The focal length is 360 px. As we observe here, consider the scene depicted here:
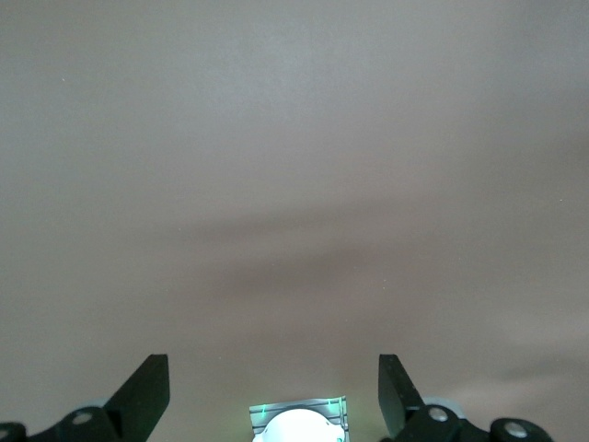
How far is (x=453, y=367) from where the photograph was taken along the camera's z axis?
2.343 feet

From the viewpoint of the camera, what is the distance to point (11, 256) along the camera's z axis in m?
0.611

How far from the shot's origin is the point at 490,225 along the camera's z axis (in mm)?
638

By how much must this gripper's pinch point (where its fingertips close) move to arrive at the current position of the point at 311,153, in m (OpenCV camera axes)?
(0.034, -0.180, 0.425)

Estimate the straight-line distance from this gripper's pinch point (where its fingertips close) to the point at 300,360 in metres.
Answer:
0.565

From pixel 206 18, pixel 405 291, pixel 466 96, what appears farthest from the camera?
pixel 405 291

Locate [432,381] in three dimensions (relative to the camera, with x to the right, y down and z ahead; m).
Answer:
(0.274, 0.319, 0.721)

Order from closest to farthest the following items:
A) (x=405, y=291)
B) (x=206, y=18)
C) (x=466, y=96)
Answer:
(x=206, y=18)
(x=466, y=96)
(x=405, y=291)

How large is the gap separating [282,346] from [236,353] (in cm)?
9.1

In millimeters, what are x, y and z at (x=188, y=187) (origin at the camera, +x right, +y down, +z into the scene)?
(-182, -63, 594)

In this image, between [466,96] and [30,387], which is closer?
[466,96]

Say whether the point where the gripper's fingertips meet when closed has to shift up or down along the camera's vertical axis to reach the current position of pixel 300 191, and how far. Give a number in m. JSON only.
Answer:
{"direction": "up", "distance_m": 0.118}

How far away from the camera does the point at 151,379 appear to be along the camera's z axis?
0.434 feet

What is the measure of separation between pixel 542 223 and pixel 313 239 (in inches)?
16.46

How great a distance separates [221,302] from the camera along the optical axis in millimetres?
652

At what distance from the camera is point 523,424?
0.310 feet

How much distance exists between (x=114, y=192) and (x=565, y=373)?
941mm

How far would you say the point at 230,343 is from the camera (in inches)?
26.60

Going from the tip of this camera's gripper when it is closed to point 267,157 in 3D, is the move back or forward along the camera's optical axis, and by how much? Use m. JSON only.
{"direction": "forward", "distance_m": 0.423}

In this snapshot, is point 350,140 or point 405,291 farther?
point 405,291

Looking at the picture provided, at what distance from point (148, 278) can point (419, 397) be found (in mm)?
603

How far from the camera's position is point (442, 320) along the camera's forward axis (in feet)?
2.247

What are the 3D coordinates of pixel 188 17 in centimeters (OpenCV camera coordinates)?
(-16.3, -30.9, 52.8)

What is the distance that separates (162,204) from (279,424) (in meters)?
0.473

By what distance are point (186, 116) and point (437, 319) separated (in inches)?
22.87

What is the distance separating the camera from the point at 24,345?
65.6 centimetres

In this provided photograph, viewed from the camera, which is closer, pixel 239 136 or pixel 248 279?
pixel 239 136
